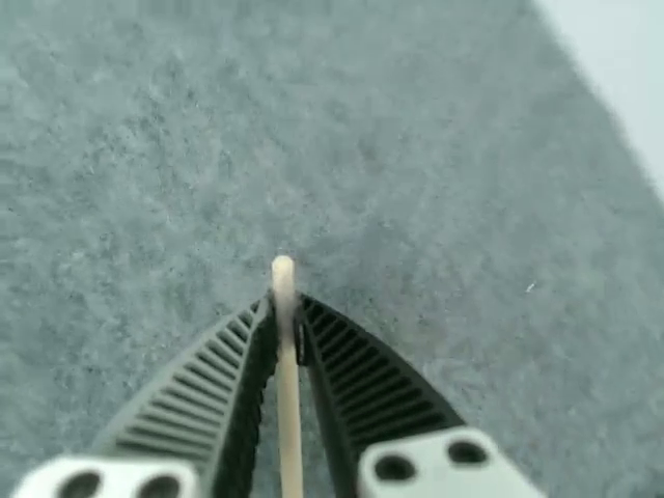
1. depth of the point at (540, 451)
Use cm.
22.1
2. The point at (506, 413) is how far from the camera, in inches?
8.6
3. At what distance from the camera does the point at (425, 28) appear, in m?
0.253
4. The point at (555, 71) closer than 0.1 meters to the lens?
no
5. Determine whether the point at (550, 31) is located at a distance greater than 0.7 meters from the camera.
no
